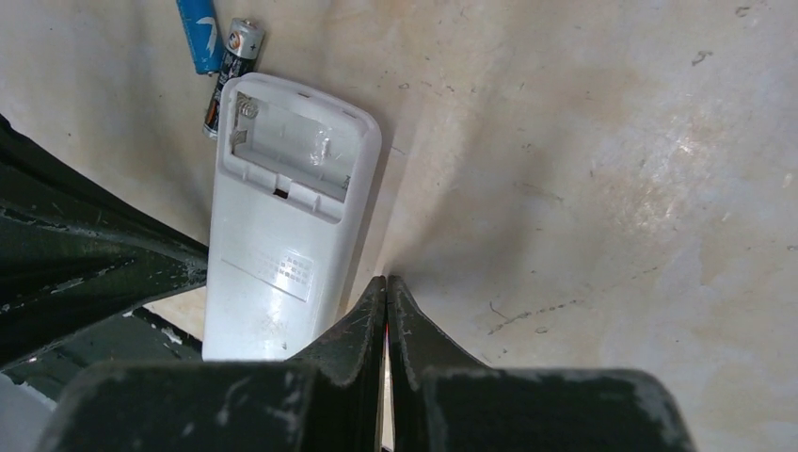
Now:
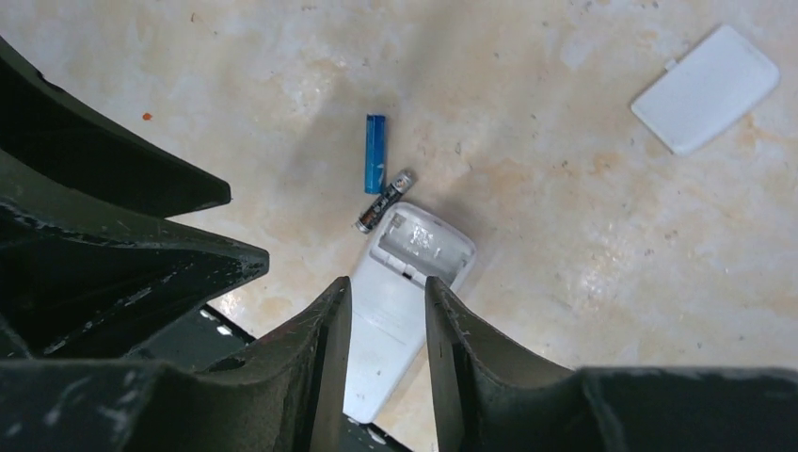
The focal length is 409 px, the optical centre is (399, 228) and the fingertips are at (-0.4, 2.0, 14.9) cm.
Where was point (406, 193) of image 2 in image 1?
[258, 58]
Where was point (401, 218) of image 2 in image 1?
[252, 102]
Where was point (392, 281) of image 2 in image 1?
[262, 205]
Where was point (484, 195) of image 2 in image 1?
[374, 28]
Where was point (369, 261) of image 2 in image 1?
[222, 180]
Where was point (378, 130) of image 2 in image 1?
out of view
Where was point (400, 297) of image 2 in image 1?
[280, 228]
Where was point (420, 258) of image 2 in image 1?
[305, 163]
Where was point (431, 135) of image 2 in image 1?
out of view
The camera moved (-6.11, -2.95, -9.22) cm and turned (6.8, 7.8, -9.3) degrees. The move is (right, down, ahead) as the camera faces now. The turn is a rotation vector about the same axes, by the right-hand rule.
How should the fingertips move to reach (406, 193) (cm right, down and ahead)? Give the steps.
Same point in image 1: (258, 58)
Lens distortion: small
With the camera's turn undone = (258, 58) rotated by (-6.8, -7.8, 9.3) degrees = (227, 80)
Disparity in x = 227 - 406 = -179 px
Pixels from centre = 227 - 399 = -172 px
Depth = (focal length · move right - pixels from centre · move ahead) / disparity = (409 · (-6.11) - (-172) · (-9.22)) / (-179) = (-2498.99 - 1585.84) / (-179) = -4084.83 / (-179) = 22.8 cm
Right of the camera = (x - centre x) · depth / focal length = (406 - 399) · 22.8 / 409 = 0.4 cm
Down from the camera = (y - centre y) · depth / focal length = (193 - 228) · 22.8 / 409 = -2.0 cm
From the fingertips = (right, down, depth) - fingertips = (0.4, -2.0, 22.8) - (-0.4, 2.0, 14.9) = (0.8, -4.0, 7.9) cm
Is that point where the fingertips would close? no
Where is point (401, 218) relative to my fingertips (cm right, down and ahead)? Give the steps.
Same point in image 1: (252, 102)
Lens distortion: small
With the camera's turn undone = (252, 102) rotated by (-6.8, -7.8, 9.3) degrees = (211, 121)
Disparity in x = 211 - 401 = -190 px
Pixels from centre = 211 - 399 = -188 px
Depth = (focal length · move right - pixels from centre · move ahead) / disparity = (409 · (-6.11) - (-188) · (-9.22)) / (-190) = (-2498.99 - 1733.36) / (-190) = -4232.35 / (-190) = 22.3 cm
Right of the camera = (x - centre x) · depth / focal length = (401 - 399) · 22.3 / 409 = 0.1 cm
Down from the camera = (y - centre y) · depth / focal length = (218 - 228) · 22.3 / 409 = -0.5 cm
From the fingertips = (right, down, depth) - fingertips = (0.1, -0.5, 22.3) - (-0.4, 2.0, 14.9) = (0.5, -2.5, 7.4) cm
Is that point where the fingertips would close? no
